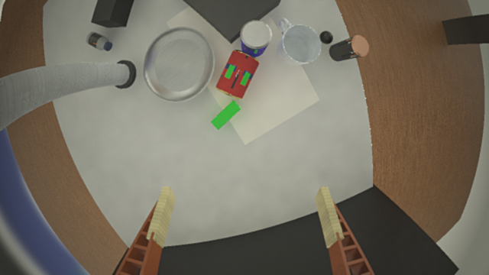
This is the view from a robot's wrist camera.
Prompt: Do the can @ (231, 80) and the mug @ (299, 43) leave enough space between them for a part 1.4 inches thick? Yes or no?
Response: Yes.

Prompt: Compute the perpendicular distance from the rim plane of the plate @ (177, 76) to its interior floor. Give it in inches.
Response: 0.8 inches.

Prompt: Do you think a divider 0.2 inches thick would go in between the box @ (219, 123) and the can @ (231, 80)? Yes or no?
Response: Yes.

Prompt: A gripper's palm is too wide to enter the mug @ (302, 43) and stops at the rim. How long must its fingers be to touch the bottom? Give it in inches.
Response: 3.6 inches.

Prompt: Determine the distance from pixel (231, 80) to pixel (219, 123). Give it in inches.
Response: 4.7 inches.

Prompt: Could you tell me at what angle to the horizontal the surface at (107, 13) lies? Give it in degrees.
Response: 1 degree.

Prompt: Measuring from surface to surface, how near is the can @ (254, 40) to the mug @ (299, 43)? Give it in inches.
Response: 1.1 inches.

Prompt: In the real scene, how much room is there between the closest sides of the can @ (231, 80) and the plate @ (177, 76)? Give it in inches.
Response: 0.9 inches.

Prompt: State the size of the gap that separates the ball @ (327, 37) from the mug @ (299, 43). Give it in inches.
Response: 1.7 inches.

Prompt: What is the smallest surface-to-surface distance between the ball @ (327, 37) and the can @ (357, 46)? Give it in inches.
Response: 0.4 inches.

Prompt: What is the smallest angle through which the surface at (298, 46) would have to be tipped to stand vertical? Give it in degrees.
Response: 90 degrees.

